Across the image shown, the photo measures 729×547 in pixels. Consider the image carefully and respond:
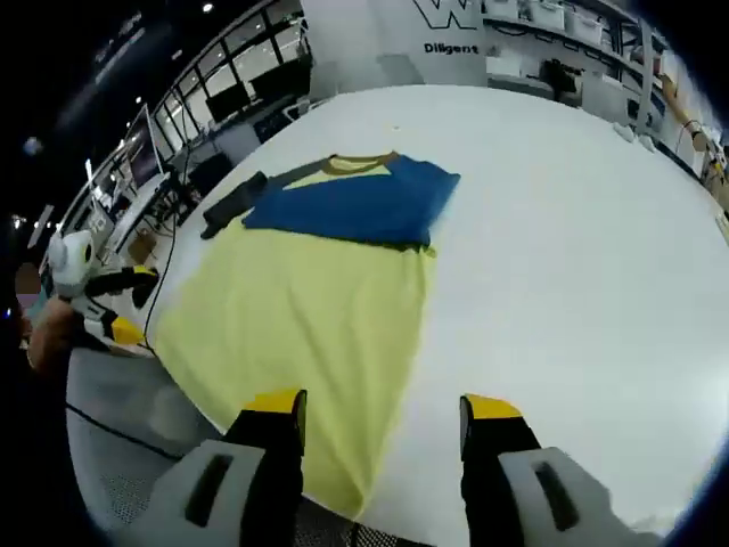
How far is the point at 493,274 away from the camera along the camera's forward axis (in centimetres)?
20.4

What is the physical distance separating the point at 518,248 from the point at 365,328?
0.171m

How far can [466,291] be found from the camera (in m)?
0.201

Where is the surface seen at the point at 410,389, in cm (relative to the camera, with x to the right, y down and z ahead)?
(2.4, 7.7, 16.5)

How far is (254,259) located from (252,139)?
6.851 feet

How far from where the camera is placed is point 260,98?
2330 millimetres

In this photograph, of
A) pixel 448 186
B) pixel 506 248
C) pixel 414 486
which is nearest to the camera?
pixel 414 486

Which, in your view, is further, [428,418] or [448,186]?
[448,186]

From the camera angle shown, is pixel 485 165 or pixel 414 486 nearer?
pixel 414 486

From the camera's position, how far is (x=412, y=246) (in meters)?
0.238

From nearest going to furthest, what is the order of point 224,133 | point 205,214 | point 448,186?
point 448,186, point 205,214, point 224,133

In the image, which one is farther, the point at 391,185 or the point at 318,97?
the point at 318,97

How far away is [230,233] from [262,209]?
6.9cm

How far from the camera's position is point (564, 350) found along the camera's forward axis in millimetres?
149

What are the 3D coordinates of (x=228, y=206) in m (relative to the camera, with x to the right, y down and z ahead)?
(-0.298, -0.157, 0.393)

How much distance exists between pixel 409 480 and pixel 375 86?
8.486 ft

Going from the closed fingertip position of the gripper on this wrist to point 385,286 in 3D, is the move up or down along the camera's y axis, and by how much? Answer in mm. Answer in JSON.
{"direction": "up", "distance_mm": 54}

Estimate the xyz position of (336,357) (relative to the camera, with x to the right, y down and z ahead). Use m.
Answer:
(-0.034, 0.059, 0.191)

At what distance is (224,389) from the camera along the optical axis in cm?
19.1

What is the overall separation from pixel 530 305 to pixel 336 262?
0.194 metres

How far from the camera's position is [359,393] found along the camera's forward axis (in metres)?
0.170

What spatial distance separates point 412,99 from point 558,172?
1.781 feet

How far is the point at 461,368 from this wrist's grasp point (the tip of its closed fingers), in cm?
6.5

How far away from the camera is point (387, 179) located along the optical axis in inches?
12.16

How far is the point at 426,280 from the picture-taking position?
21.4 centimetres

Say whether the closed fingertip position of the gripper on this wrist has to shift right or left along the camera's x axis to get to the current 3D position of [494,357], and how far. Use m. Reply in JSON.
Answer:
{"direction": "right", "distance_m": 0.079}

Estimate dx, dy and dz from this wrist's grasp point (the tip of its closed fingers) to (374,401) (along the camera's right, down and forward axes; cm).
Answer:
(-1.4, 3.1, 3.7)
